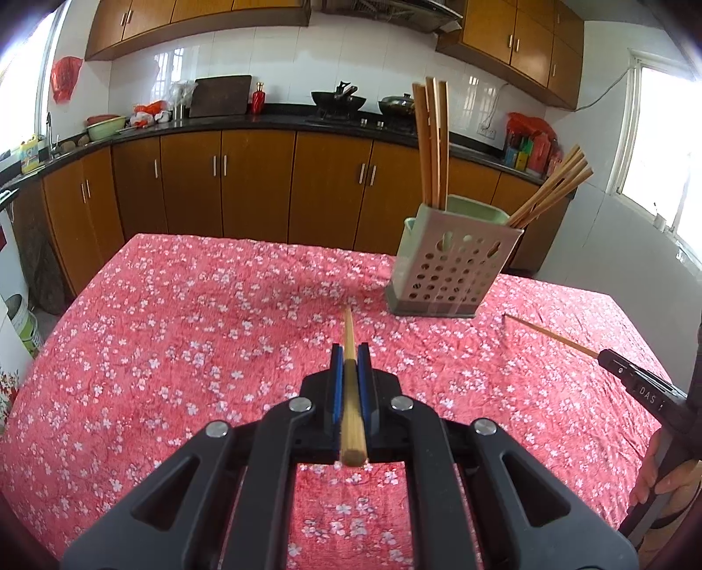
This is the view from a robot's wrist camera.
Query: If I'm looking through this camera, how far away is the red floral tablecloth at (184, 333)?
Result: 24.9cm.
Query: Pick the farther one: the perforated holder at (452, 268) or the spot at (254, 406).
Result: The perforated holder at (452, 268).
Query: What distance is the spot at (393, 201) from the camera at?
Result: 142.5cm.
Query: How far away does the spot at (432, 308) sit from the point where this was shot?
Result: 33.8cm.
